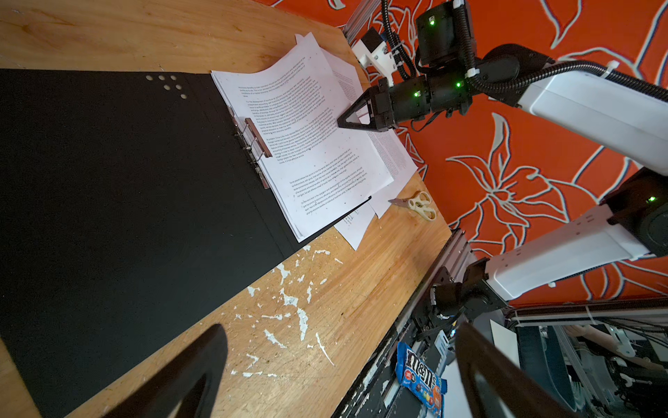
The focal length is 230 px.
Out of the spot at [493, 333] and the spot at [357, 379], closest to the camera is the spot at [357, 379].
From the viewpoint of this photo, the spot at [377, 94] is 0.350 m away.
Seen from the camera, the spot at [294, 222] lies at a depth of 0.381 m.
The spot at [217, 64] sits 0.403 m from the camera.
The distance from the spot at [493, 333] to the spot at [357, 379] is 0.505 m.
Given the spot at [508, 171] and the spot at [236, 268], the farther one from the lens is the spot at [508, 171].
